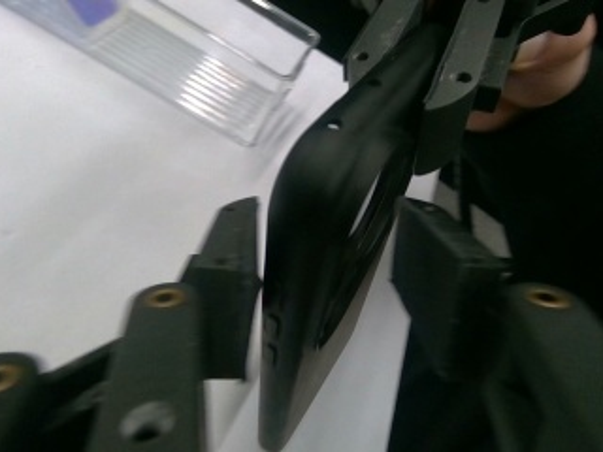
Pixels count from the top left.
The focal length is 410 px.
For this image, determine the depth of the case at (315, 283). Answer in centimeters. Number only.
8.8

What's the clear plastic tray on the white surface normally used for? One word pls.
Storage

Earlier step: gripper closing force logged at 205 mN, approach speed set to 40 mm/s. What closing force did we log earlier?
205 mN

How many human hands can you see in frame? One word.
One

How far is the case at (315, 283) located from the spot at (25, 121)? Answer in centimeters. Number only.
26.6

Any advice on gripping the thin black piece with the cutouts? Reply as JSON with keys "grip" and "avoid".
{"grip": "light, even pressure on a solid part", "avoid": "squeezing or pulling hard at the cutouts"}

